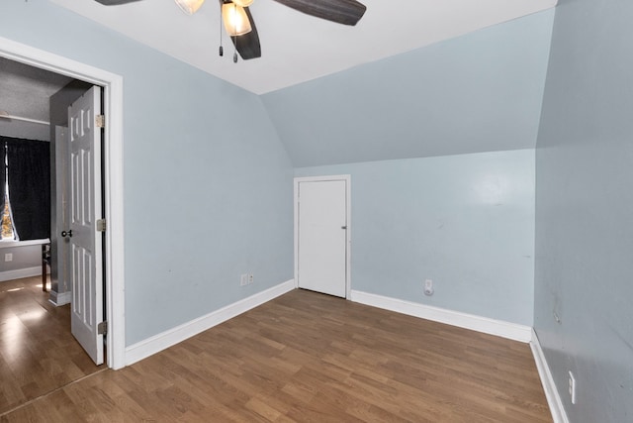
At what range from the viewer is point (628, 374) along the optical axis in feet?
2.52

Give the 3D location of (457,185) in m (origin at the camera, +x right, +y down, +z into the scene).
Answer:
(1.43, -0.26, 2.63)

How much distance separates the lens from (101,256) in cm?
190

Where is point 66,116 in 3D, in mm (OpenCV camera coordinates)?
(-2694, -1024, 2789)

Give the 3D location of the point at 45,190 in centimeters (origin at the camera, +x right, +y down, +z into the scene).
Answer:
(-438, -34, 419)

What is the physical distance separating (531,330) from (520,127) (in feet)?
5.80

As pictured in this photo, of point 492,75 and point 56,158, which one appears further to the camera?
point 56,158

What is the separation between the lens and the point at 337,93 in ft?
8.16

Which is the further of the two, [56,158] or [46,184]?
[46,184]

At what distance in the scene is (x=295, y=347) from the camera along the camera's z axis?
2219 millimetres

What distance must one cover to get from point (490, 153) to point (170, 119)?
2.89m

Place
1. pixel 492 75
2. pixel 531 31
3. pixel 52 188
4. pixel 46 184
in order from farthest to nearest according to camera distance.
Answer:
pixel 46 184 → pixel 52 188 → pixel 492 75 → pixel 531 31

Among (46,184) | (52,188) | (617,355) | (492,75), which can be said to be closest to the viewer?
(617,355)

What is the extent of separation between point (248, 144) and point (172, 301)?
1.73 meters

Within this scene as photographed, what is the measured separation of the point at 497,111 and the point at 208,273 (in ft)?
9.69

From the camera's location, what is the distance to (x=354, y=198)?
3250 millimetres

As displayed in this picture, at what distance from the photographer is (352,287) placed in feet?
10.7

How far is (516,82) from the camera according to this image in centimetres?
194

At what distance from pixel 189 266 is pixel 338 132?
2035 millimetres

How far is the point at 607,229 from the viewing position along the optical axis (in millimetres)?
910

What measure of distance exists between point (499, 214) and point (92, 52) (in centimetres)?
347

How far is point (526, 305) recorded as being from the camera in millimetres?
2328
